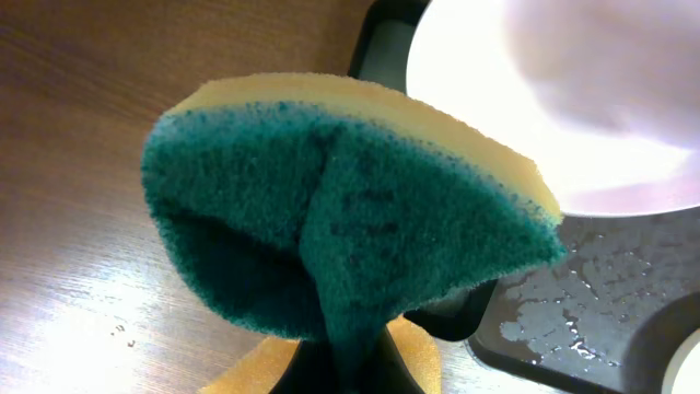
farther from camera: the spot at pixel (427, 210) than the spot at pixel (552, 312)?
Options: No | Yes
No
Estimate how far from the lens the spot at pixel (298, 39) is.
Options: 8 inches | 5 inches | 3 inches | 13 inches
13 inches
What depth would a depth sensor at the camera report for the spot at pixel (104, 190)?
Options: 14 inches | 23 inches
14 inches
